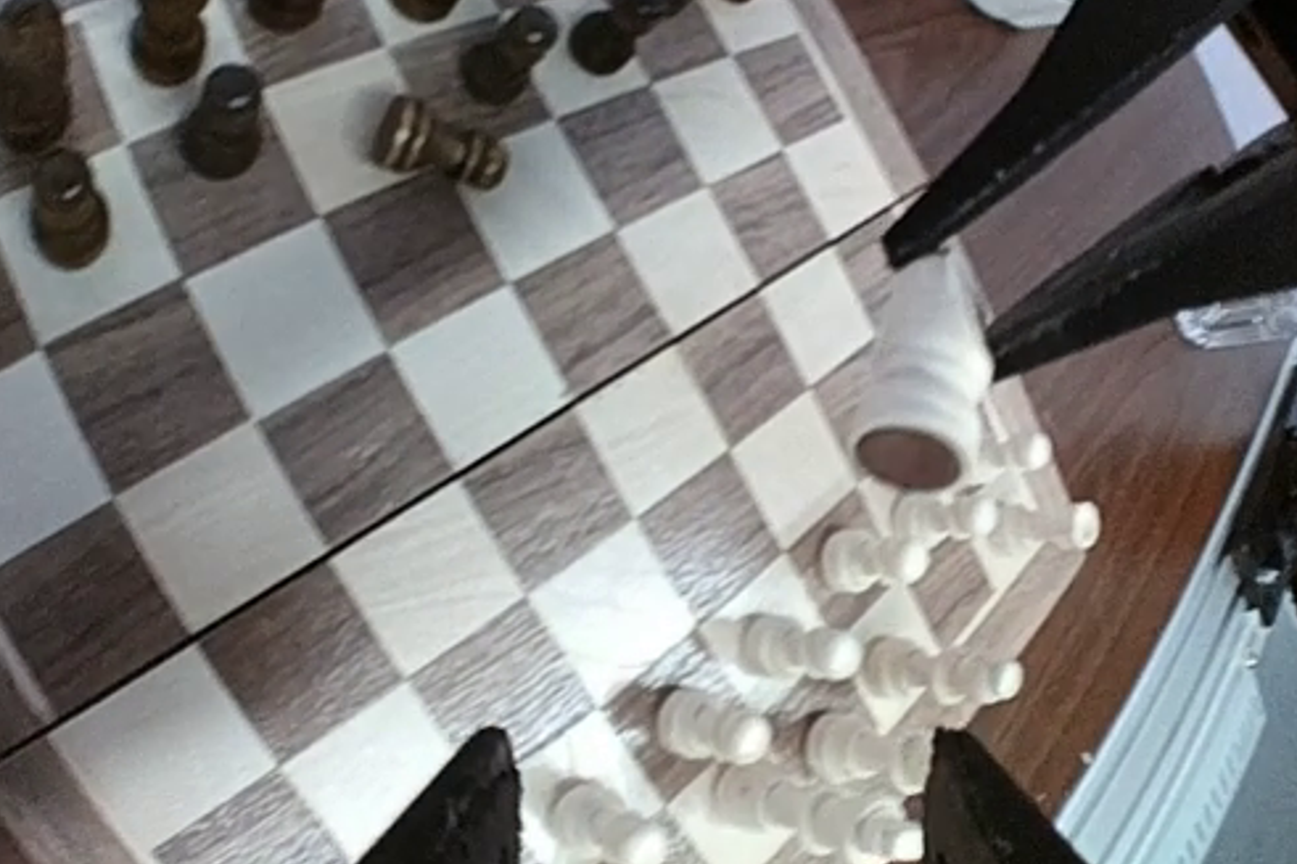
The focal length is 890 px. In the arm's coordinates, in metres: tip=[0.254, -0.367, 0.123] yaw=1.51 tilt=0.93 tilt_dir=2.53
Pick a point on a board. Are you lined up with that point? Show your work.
Board: at (371, 466)
Spot straight below the gripper: (470, 696)
Offset right in the image ~ -0.024 m
Offset up in the image ~ 0.044 m
Image right, in the arm's axes = (cos(yaw), sin(yaw)) = (cos(1.51), sin(1.51)) = (0.061, 0.998)
Image up, in the arm's axes = (-sin(yaw), cos(yaw)) = (-0.998, 0.061)
Move = offset right * image right + offset up * image up = -0.024 * (0.061, 0.998) + 0.044 * (-0.998, 0.061) = (-0.045, -0.021) m
Goal = tip + move = (0.254, -0.367) + (-0.045, -0.021) = (0.209, -0.388) m
Length of the move = sqrt((-0.045)**2 + (-0.021)**2) = 0.050 m
Lined up (within 0.02 m)? 0.050 >= 0.02, so no
